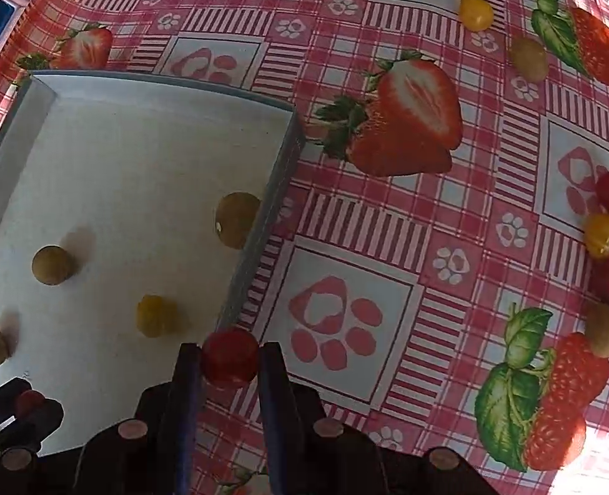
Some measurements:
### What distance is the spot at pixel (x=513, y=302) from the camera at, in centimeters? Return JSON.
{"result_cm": 17.4}

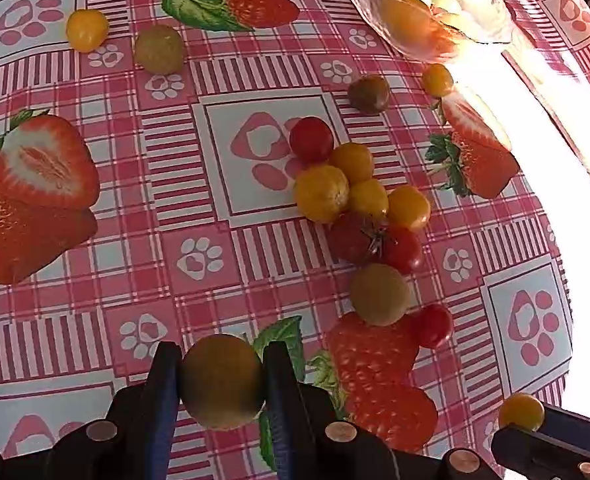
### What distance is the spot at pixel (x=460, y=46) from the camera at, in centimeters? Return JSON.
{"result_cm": 20.2}

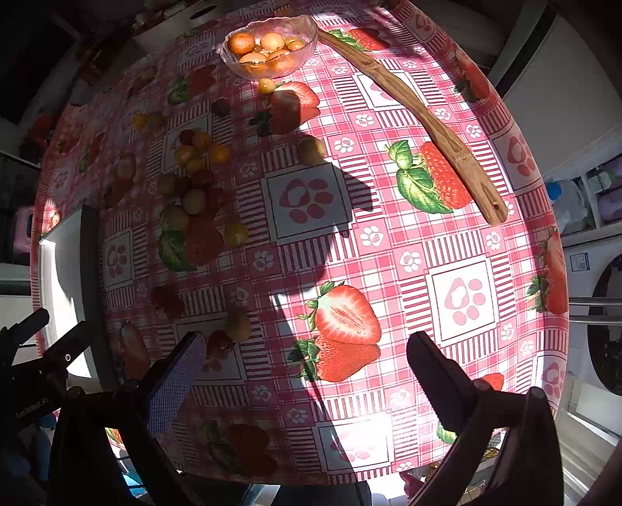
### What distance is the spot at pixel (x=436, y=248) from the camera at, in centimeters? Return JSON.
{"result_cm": 18.7}

